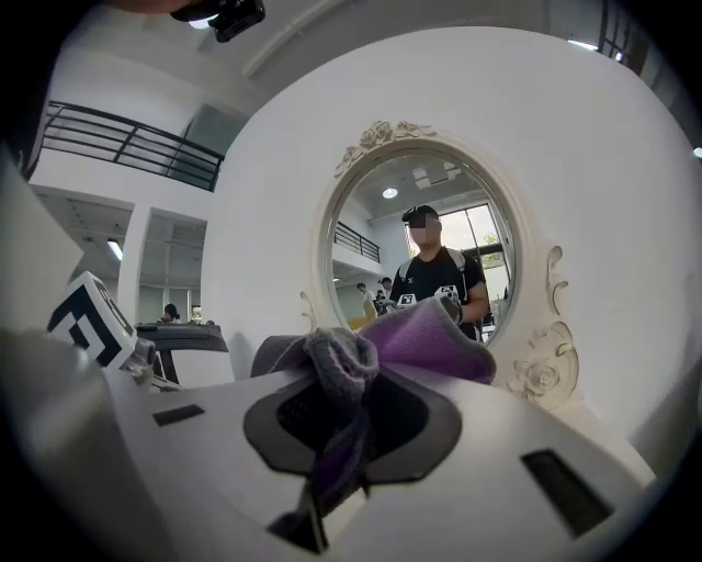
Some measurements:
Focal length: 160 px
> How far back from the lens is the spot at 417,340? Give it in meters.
0.098 meters
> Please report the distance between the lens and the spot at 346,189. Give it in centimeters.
47.1 centimeters
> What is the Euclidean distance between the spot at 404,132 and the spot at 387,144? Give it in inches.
2.2 inches
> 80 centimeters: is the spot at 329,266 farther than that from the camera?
no
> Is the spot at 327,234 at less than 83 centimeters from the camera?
yes
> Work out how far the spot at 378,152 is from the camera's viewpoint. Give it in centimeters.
40.1 centimeters
